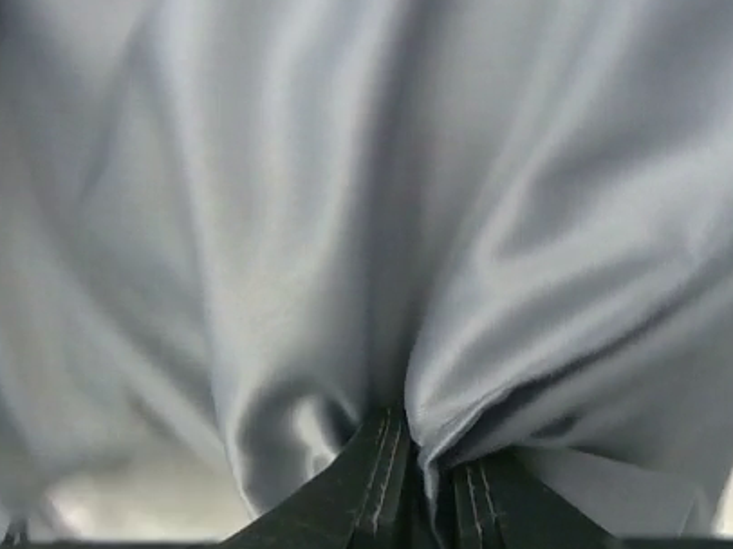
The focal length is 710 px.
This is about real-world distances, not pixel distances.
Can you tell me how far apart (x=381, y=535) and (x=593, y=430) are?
5.3 centimetres

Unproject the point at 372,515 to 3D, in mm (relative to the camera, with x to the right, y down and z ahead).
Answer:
(1, 30, 85)

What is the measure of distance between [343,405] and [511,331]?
0.04 meters

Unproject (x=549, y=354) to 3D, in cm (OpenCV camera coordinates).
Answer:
(2.9, 1.3, 10.9)

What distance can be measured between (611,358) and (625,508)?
0.03 metres

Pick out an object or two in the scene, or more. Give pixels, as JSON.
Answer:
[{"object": "pillowcase", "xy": [488, 168]}]

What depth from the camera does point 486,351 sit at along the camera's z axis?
0.11 m

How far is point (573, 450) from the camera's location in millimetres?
119

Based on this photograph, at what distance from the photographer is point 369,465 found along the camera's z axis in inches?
4.12

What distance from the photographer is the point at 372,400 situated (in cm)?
13.8

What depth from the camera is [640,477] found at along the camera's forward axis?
0.12 meters

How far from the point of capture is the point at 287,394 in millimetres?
139

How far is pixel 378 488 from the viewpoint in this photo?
0.312 feet

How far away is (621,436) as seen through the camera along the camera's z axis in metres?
0.12
